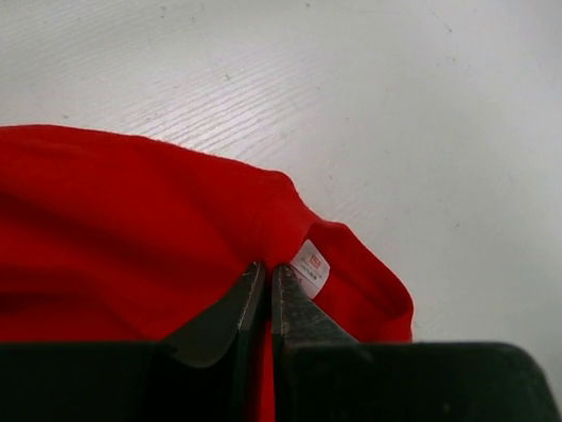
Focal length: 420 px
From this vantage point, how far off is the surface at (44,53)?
About 24.0 cm.
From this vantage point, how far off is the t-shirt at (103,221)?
About 19.8 cm.
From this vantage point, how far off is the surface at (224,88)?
About 26.9 cm.
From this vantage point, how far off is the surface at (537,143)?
About 34.3 cm.
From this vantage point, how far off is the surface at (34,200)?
About 19.2 cm.
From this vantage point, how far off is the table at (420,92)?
About 31.7 cm.
